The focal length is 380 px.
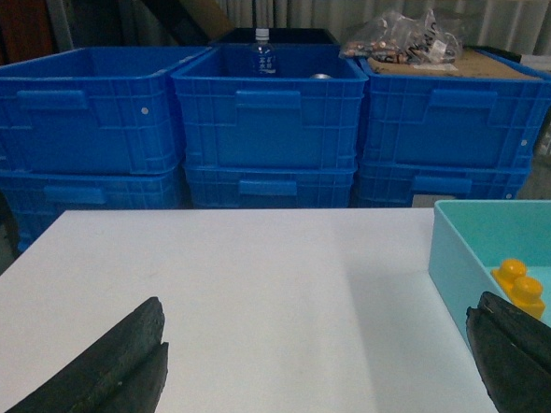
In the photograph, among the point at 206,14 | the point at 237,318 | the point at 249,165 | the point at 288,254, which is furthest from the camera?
the point at 206,14

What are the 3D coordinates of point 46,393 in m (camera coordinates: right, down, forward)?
(-0.041, 0.034, 0.068)

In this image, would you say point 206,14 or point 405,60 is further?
point 206,14

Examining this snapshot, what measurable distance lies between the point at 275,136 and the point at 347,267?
0.862 ft

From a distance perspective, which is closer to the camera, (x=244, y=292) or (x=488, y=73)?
(x=244, y=292)

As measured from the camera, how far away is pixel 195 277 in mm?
498

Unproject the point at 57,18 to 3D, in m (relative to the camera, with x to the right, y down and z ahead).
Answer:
(-0.537, -0.465, 0.957)

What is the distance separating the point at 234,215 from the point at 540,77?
0.585 metres

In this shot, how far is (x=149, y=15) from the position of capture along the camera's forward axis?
4.517 feet

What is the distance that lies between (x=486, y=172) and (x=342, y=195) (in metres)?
0.266

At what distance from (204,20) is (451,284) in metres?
1.341

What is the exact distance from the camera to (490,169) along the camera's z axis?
0.682 meters

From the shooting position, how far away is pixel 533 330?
77mm

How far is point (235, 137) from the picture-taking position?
25.65 inches

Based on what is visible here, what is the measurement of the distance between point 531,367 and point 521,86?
0.679 meters

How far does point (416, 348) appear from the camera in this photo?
1.267 feet

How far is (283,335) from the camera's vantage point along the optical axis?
1.334ft

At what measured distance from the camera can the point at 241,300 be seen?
45.7cm

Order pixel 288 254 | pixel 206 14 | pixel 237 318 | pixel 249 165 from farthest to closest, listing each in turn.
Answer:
pixel 206 14 > pixel 249 165 > pixel 288 254 > pixel 237 318

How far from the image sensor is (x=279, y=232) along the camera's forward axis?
1.929 feet

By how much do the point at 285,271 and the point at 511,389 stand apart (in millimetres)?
426

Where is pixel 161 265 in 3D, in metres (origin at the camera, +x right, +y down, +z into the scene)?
(-0.157, 0.082, 0.522)

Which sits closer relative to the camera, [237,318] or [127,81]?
[237,318]
